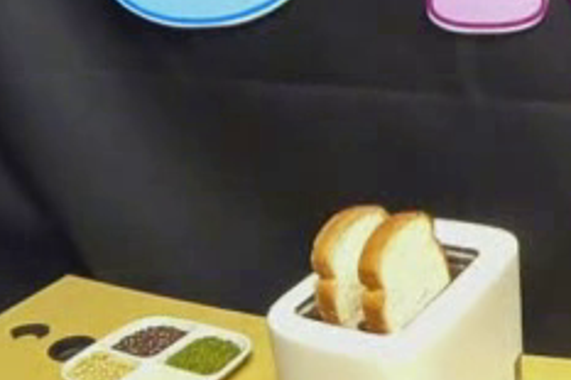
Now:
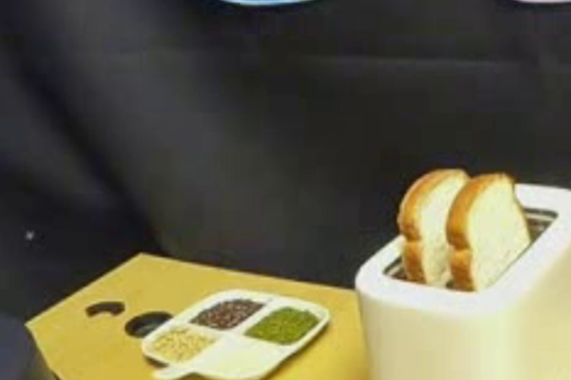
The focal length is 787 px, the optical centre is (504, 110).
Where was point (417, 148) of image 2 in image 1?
[343, 178]
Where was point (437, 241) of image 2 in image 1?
[350, 281]
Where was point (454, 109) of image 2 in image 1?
[382, 138]
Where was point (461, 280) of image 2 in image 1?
[374, 322]
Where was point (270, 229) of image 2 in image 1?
[196, 255]
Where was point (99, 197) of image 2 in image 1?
[27, 216]
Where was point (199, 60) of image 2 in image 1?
[128, 81]
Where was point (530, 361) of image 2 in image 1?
out of view
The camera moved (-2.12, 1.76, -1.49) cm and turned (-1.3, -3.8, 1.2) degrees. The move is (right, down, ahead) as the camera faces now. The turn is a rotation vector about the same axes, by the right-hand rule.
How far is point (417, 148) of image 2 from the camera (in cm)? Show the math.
Match in image 1: (343, 178)
Lens distortion: too large to triangulate
Depth by eye ≈ 85.5 cm
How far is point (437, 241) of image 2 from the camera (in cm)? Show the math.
Match in image 1: (350, 281)
Lens distortion: too large to triangulate
Depth by eye ≈ 53.7 cm
